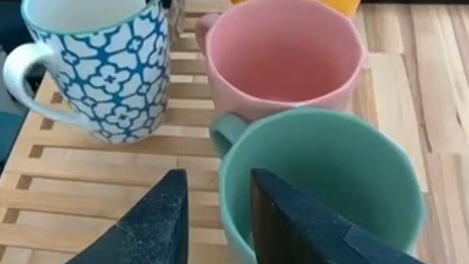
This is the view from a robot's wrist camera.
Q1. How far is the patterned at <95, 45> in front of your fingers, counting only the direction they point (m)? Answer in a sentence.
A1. That'd be 0.138 meters.

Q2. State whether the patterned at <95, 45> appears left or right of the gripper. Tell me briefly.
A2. Left, that's it.

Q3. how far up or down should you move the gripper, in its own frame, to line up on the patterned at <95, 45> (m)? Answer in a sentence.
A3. Nudge it 0.004 meters up.

